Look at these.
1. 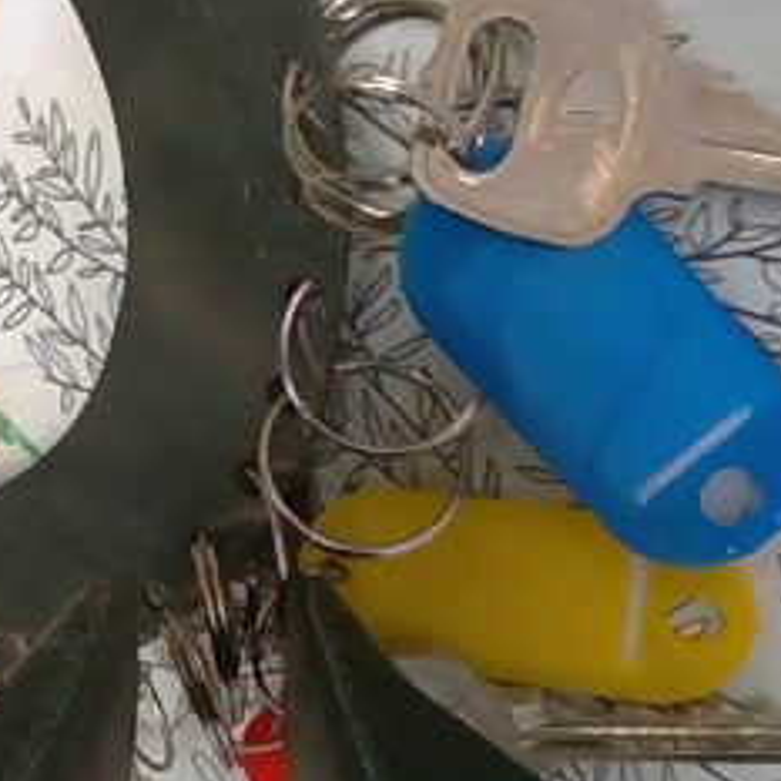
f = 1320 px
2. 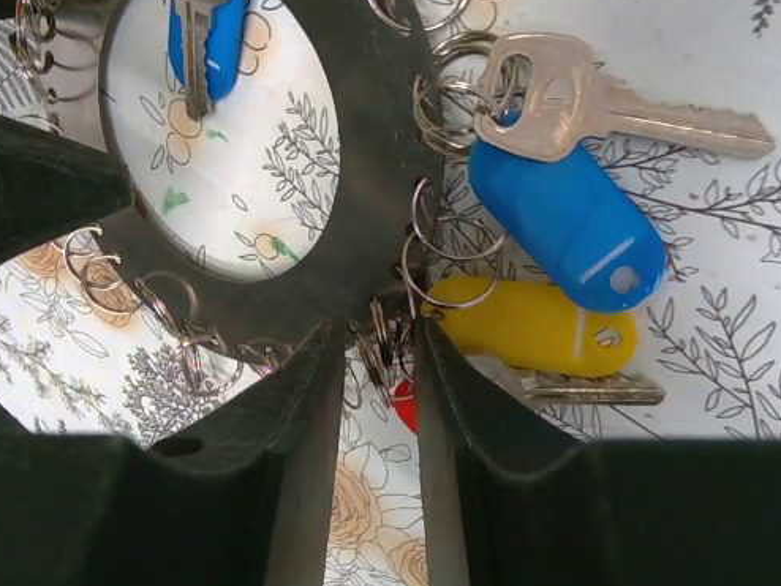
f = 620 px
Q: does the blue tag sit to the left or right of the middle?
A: right
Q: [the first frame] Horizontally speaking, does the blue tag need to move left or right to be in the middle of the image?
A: left
